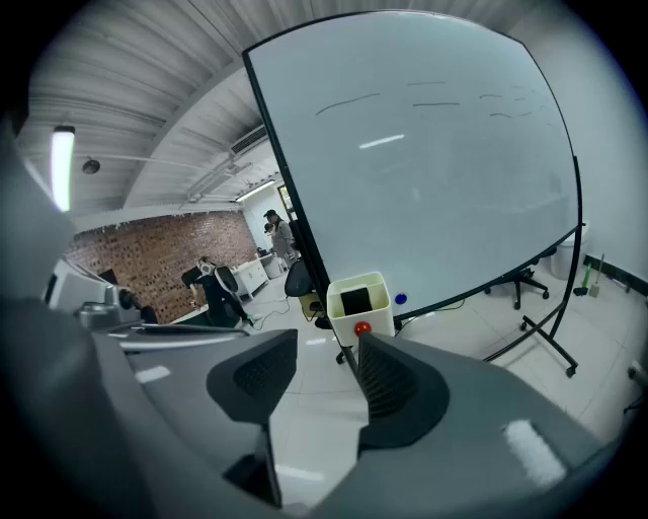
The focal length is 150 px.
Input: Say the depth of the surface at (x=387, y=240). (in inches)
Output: 12 inches
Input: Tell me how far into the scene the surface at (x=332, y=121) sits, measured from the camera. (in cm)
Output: 25 centimetres
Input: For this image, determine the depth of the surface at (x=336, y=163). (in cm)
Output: 27 centimetres
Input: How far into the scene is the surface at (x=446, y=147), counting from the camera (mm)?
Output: 222 millimetres
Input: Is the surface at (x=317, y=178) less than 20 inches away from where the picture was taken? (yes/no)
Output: yes
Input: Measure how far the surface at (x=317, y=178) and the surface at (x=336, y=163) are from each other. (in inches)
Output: 2 inches
